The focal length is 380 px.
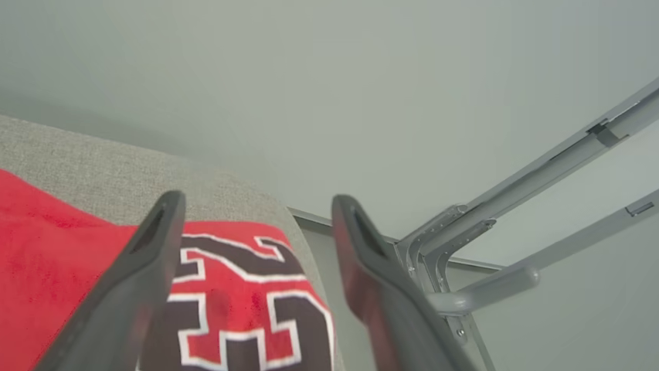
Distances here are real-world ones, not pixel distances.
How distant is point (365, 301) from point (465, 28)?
0.524 m

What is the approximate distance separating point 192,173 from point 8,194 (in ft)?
0.443

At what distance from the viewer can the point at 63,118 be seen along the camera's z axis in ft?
1.589

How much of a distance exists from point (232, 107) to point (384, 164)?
306mm

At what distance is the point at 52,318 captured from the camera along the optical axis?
0.434ft

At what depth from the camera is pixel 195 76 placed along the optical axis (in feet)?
1.604

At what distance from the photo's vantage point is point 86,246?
166 mm

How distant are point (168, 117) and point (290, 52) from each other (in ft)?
0.665

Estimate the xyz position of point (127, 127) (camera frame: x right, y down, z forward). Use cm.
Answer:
(-30.1, -8.8, 52.5)

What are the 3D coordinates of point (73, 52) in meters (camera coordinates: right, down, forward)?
(-0.314, -0.165, 0.418)

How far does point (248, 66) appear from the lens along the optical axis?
0.498 meters

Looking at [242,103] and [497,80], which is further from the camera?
[497,80]

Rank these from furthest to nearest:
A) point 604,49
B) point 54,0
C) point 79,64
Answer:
point 604,49 → point 79,64 → point 54,0

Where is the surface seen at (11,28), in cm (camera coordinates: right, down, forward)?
(-36.4, -18.2, 37.4)

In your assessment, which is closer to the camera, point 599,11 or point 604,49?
point 599,11

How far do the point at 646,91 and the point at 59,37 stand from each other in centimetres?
83.3

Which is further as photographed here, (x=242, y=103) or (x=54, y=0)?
(x=242, y=103)

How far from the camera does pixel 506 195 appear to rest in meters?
0.771

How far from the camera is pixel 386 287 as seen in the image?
0.079m

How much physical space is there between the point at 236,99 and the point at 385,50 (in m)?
0.214

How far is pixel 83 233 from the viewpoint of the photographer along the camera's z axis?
0.557 feet

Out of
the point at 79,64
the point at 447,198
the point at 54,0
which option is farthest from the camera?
the point at 447,198

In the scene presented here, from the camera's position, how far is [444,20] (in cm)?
50.9
